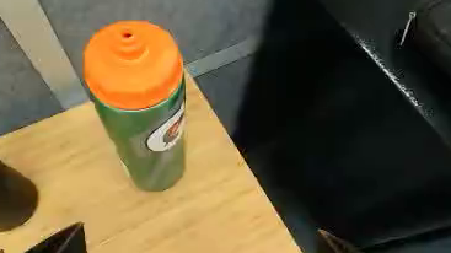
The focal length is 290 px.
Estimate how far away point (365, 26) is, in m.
0.357
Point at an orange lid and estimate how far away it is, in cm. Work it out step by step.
Location: (132, 55)
Endpoints: (84, 65), (181, 65)
Span in the image = 181 - 84 = 97 px
True span: about 6.5 cm
Depth = focal length * true span / span in the image = 290 * 6.5 / 97 = 19.4 cm
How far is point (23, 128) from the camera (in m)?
0.401
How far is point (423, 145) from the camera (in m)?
0.326
